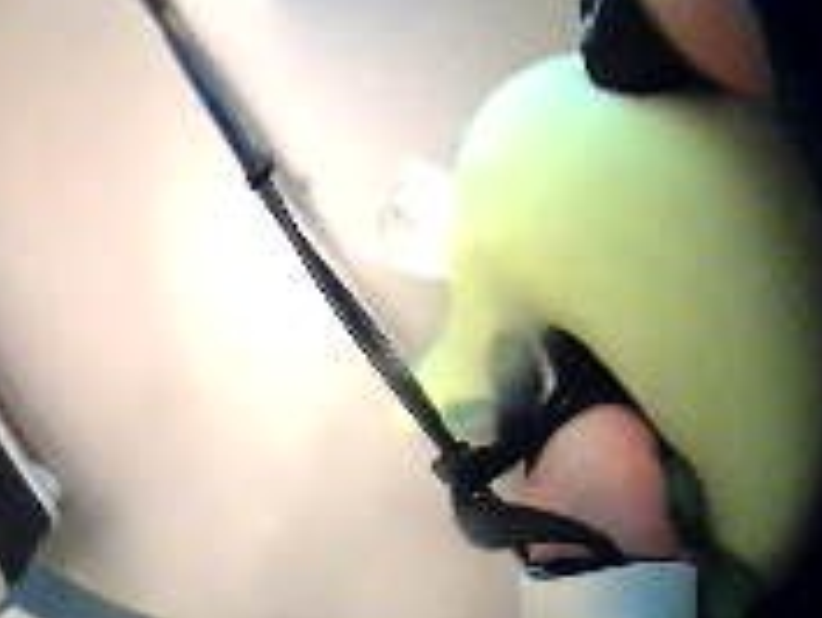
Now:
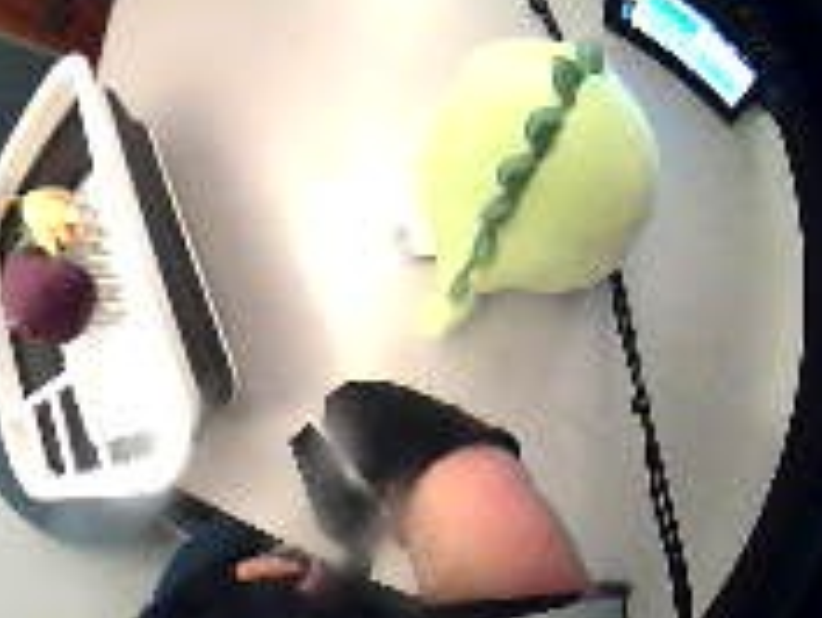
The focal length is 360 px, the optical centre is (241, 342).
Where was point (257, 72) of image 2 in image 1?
out of view
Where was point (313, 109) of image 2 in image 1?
[3, 233]
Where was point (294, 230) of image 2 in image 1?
[32, 354]
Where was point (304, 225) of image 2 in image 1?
[34, 348]
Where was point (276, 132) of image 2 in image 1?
out of view
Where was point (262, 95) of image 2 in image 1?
out of view
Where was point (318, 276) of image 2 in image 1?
[60, 392]
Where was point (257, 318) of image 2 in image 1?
[46, 440]
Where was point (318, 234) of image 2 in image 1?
[45, 353]
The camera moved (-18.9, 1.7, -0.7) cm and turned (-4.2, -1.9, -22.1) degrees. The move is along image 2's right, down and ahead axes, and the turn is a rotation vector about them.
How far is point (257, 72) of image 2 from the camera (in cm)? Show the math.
Match in image 1: out of view, so can't triangulate
Estimated depth ≈ 27.1 cm
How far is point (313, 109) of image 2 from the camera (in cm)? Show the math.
Match in image 1: (3, 233)
Lens distortion: too large to triangulate
Estimated depth ≈ 25.2 cm
